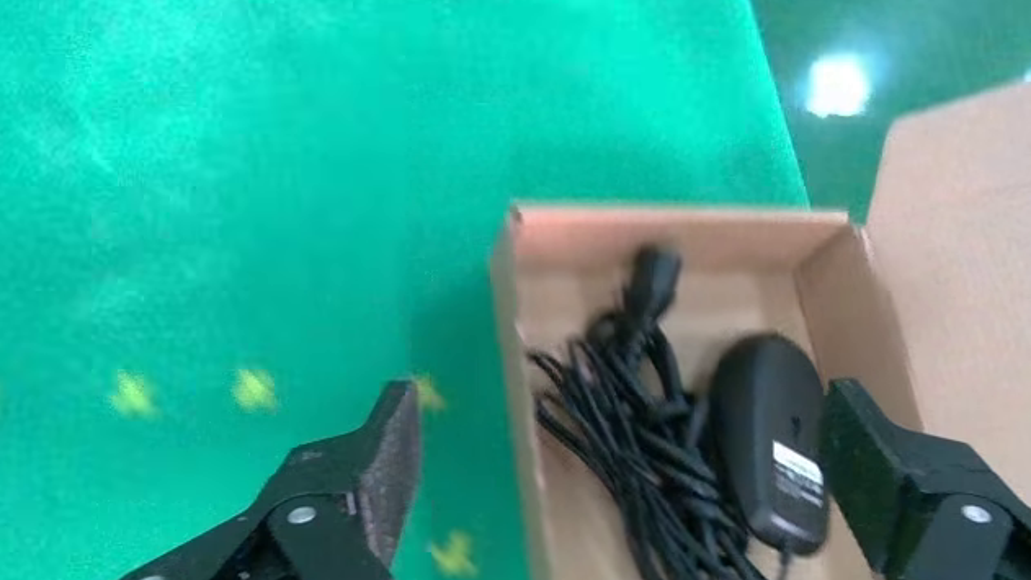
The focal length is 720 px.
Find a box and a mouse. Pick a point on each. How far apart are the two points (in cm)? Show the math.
Box: at (515, 335), depth ≈ 30.5 cm
Mouse: at (773, 440), depth ≈ 32.9 cm
Gap in the image plane ≈ 12.6 cm
Depth gap = 32.9 - 30.5 = 2.4 cm
Distance = √(gap in the image plane² + depth gap²) = √(12.6² + 2.4²) = 12.8 cm
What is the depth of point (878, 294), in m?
0.34
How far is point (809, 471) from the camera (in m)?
0.34
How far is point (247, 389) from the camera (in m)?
0.29
